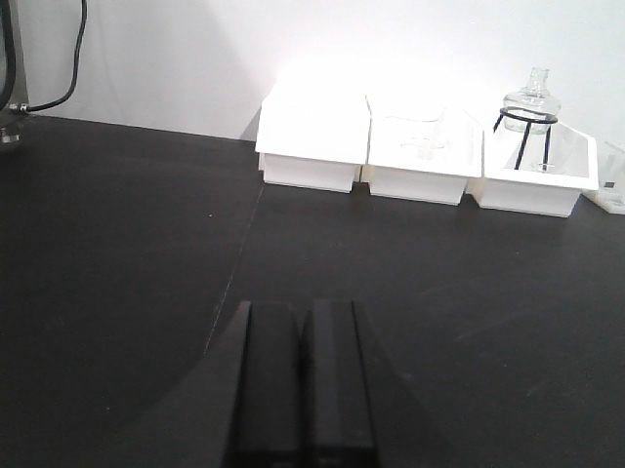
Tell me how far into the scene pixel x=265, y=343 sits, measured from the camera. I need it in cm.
9.8 cm.

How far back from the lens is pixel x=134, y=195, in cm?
61.2 cm.

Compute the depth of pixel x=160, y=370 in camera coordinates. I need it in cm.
34.4 cm.

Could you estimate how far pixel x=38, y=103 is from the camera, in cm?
87.8 cm.

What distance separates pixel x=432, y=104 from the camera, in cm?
84.8 cm.

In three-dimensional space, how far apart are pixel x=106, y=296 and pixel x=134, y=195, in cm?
22.2 cm.

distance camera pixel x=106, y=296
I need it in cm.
41.6 cm.

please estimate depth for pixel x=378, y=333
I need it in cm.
40.8 cm.

